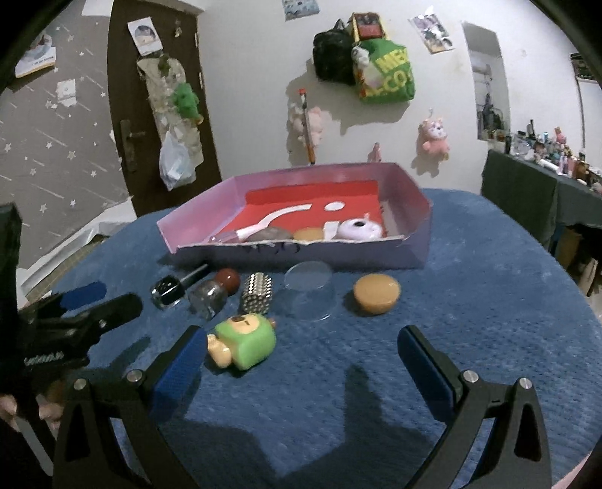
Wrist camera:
Give me the direct distance from the red floor at pixel (276, 204) to the studded gold block at pixel (257, 293).
27.7 centimeters
Depth comparison between the red floor at pixel (276, 204) and the brown cap at pixel (229, 281): which is farther?
the red floor
In terms of depth, which comes first from the camera: the green-and-yellow toy at pixel (243, 344) or the orange dome at pixel (376, 293)?
the green-and-yellow toy
Quick one: depth of the dark door at pixel (151, 113)?
78.9 centimeters
Tell me the depth offset from the round table at pixel (489, 301) to the black bottle at pixel (167, 290).
5.9 centimeters
distance from the black bottle at pixel (167, 290) to the orange dome at pixel (376, 293)?
20.4 centimeters
